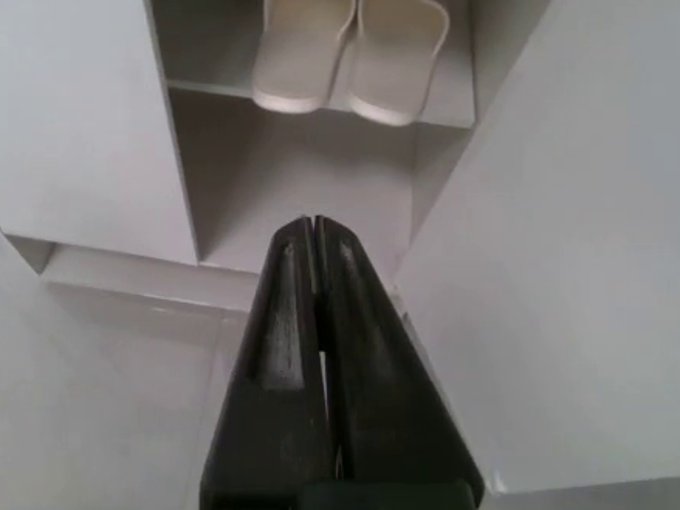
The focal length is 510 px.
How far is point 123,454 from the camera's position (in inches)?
27.54

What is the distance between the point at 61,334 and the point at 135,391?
15.6 cm

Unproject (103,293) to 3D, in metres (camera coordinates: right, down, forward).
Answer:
(-0.396, 0.065, 0.802)

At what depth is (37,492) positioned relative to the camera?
2.182ft

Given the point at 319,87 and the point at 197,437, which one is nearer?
the point at 319,87

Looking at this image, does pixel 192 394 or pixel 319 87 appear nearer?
pixel 319 87

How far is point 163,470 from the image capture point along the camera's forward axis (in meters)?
0.698

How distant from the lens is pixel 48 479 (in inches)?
26.53

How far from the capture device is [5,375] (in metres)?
0.721

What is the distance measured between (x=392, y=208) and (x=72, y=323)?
21.22 inches

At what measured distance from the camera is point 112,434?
70.8 cm

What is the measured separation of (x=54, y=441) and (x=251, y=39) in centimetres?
62.3

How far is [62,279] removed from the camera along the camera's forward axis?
805mm

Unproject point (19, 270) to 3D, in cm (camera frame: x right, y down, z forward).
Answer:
(-55.3, 2.6, 80.8)

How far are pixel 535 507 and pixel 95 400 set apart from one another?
0.651 m

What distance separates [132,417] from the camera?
721 millimetres
